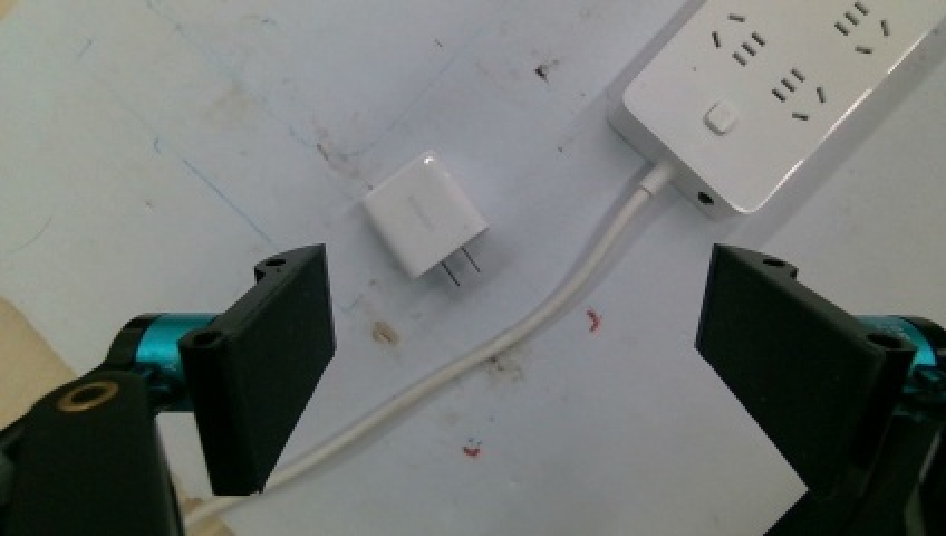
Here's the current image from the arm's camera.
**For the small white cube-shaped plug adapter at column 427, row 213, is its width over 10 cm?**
No.

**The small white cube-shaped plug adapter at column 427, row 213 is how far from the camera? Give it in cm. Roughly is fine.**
24 cm.

